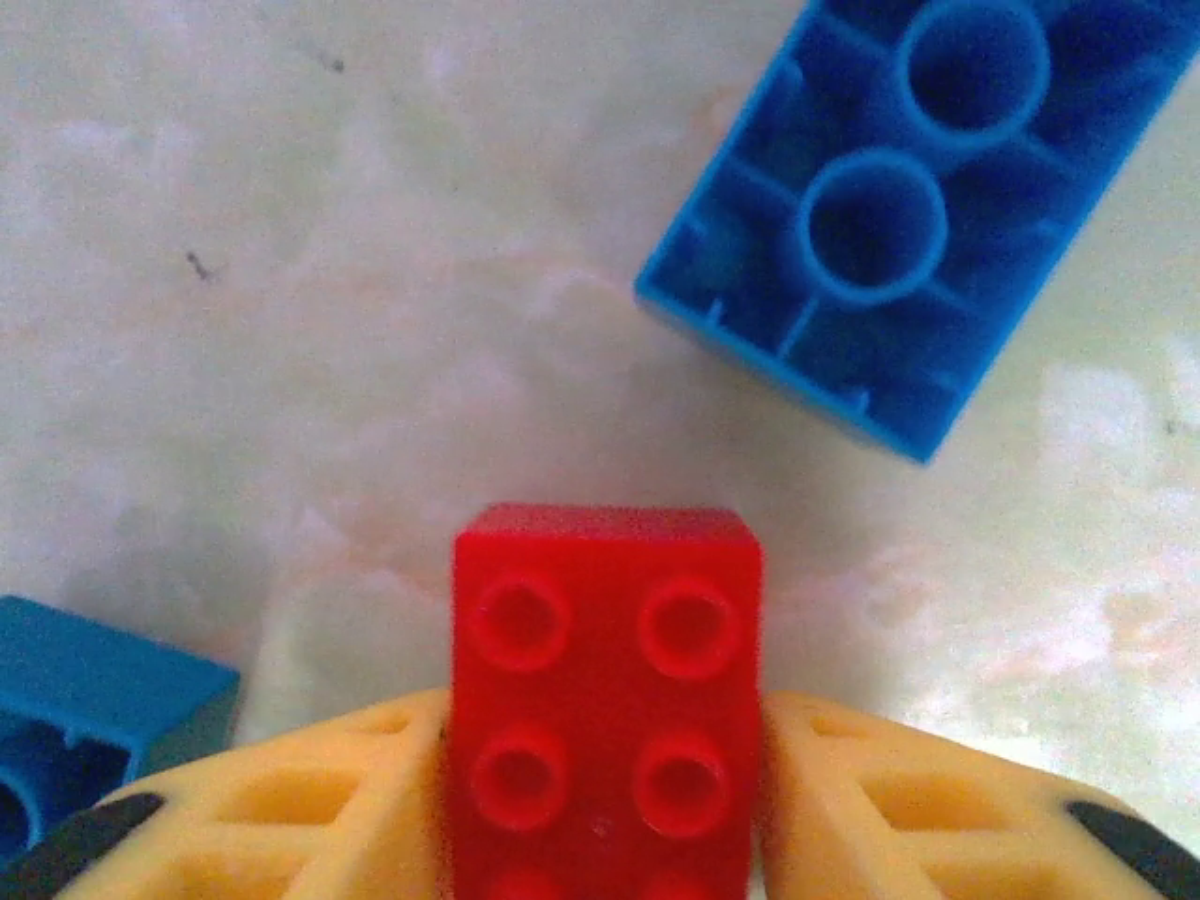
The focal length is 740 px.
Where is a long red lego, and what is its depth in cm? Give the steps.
Location: (606, 730)
Endpoints: (454, 702), (758, 702)
Size in the image = 758 - 454 = 304 px
Real size ≈ 3.0 cm
Depth = focal length × real size / size in the image = 740 × 3.0 / 304 = 7.3 cm
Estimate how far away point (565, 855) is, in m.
0.074
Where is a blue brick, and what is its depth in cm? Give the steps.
Location: (919, 158)
Endpoints: (775, 60), (1067, 246)
Size in the image = √((1067 - 775)² + (246 - 60)²) = 346 px
Real size ≈ 3.1 cm
Depth = focal length × real size / size in the image = 740 × 3.1 / 346 = 6.6 cm
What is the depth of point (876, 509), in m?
0.091
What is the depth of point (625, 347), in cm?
9.1
